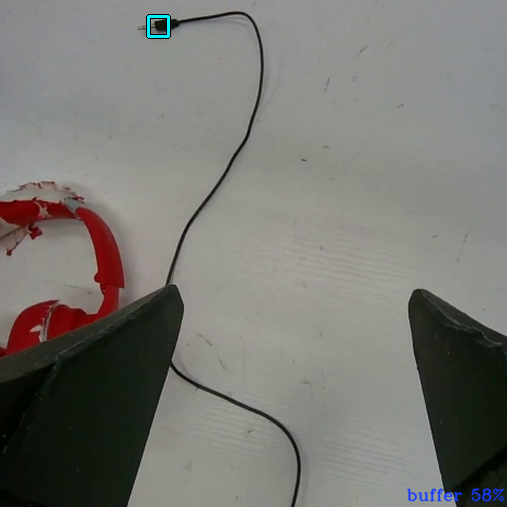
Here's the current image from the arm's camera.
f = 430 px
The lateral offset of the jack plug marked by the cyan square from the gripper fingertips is 0.130m left.
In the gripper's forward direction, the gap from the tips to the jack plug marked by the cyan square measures 0.302m.
